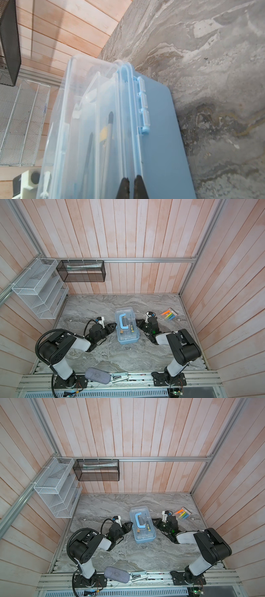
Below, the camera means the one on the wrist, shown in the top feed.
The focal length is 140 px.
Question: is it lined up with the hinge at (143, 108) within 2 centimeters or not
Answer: no

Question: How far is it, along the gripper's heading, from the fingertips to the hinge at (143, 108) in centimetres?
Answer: 4.8

